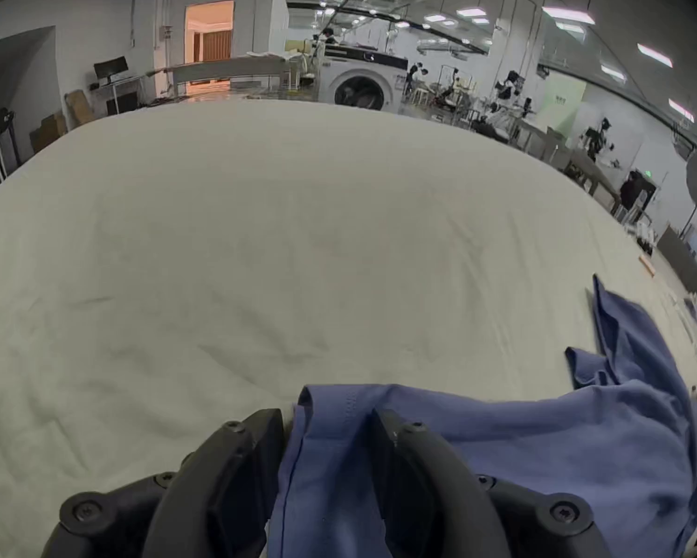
**The spot at pixel 467,158 is less than 0.19 metres from camera, true?**
Nope

**Is the spot at pixel 500,168 further back in the scene than the spot at pixel 400,71?**
Nope

**Could you estimate how far the spot at pixel 506,161 is from the camera?**
About 0.56 metres

**how far is the spot at pixel 500,168 from the spot at pixel 467,158 in real life**
About 0.10 metres

**Report the depth value at the spot at pixel 523,132.**
About 4.71 metres

